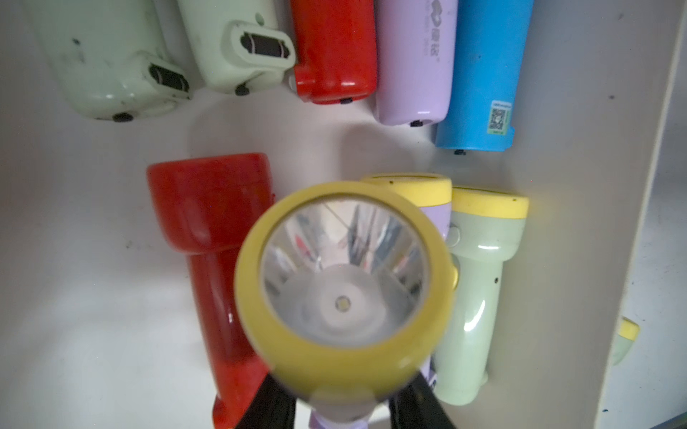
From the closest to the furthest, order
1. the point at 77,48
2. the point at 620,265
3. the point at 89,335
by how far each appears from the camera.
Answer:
the point at 77,48 → the point at 620,265 → the point at 89,335

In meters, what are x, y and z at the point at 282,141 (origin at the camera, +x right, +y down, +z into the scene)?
(-0.032, -0.034, 0.128)

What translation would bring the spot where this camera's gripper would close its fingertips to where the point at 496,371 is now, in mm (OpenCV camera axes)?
(94, 42, 51)

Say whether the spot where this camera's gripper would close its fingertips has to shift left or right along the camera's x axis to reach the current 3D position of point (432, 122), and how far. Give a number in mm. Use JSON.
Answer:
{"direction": "right", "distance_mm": 44}

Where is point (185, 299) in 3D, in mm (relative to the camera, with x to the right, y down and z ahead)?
(-83, 45, 129)

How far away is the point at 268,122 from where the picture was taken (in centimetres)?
12.5

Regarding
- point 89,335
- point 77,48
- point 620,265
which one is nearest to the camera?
point 77,48

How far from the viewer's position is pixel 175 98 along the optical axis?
0.316 feet

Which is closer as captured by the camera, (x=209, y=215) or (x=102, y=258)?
(x=209, y=215)

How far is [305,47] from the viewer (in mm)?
100

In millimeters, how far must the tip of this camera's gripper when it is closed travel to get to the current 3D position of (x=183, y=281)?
91

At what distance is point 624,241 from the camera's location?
0.320 feet

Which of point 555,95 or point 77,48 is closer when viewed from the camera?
point 77,48

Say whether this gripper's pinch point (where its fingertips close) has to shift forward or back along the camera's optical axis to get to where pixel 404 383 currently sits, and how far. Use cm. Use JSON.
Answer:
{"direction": "back", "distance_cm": 3.5}

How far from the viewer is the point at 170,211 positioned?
0.087 metres

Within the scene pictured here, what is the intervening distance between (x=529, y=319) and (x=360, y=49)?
6.00 inches

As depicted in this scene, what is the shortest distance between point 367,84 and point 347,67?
0.036ft

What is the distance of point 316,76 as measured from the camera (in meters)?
0.101

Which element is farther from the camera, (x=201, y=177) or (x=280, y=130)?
(x=280, y=130)

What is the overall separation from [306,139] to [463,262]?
0.104 metres

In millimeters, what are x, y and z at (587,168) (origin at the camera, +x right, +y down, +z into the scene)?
(109, -17, 107)

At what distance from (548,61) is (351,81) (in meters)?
0.102

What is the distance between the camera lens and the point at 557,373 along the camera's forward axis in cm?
11.7

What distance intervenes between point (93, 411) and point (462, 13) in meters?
0.265

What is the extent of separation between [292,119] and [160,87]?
0.185 feet

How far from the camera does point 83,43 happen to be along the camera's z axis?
0.077 metres

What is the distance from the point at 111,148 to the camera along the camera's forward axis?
111 mm
